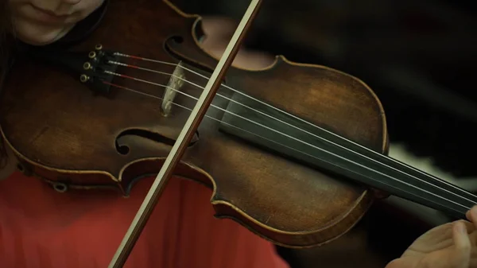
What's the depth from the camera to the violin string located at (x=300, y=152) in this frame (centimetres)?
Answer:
I'd say 59.1 centimetres.
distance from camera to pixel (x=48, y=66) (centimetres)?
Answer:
Its depth is about 64.5 centimetres.
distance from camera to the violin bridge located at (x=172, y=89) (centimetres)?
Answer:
The camera is 62.6 centimetres from the violin bridge located at (x=172, y=89).
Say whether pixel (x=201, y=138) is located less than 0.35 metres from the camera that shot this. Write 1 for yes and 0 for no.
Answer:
0
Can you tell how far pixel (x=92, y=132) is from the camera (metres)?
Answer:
The depth is 0.622 metres.
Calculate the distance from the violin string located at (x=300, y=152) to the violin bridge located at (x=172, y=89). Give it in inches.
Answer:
It comes to 4.4 inches.
